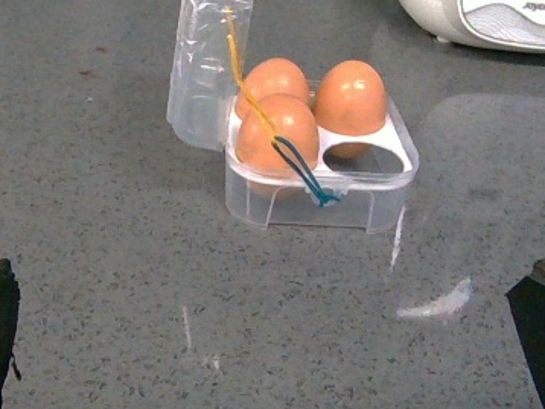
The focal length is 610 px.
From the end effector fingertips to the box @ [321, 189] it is 8.1 inches.
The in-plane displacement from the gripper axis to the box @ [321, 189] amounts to 1.8 inches to the right and 3.8 inches down.
